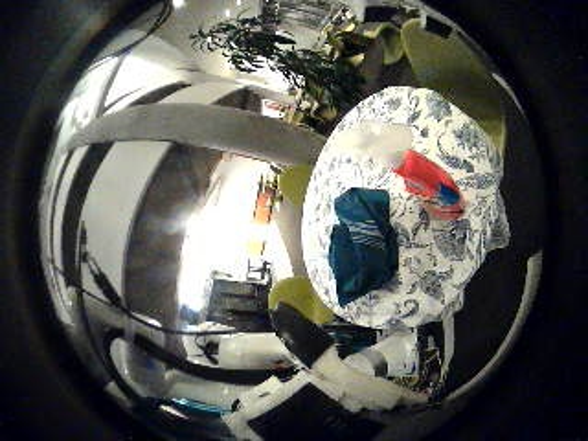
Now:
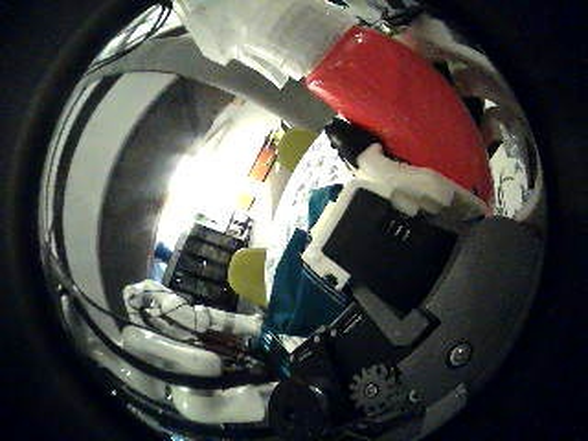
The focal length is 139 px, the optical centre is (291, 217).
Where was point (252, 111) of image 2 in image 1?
[239, 163]
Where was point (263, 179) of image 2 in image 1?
[268, 221]
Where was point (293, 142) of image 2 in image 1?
[291, 178]
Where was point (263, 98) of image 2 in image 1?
[250, 150]
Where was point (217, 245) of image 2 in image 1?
[241, 295]
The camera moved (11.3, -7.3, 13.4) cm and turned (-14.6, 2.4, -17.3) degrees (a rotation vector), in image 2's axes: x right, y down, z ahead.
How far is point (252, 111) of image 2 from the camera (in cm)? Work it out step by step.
Match in image 1: (239, 163)
Lens distortion: too large to triangulate
Depth by eye ≈ 465.5 cm
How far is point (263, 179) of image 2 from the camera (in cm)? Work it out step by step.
Match in image 1: (268, 221)
Lens distortion: small
Without the rotation = (268, 221) rotated by (14.6, -2.4, 17.3) degrees = (267, 177)
Shift in x = 267 − 263 = 4 px, too small to triangulate
Depth by eye ≈ 570.7 cm
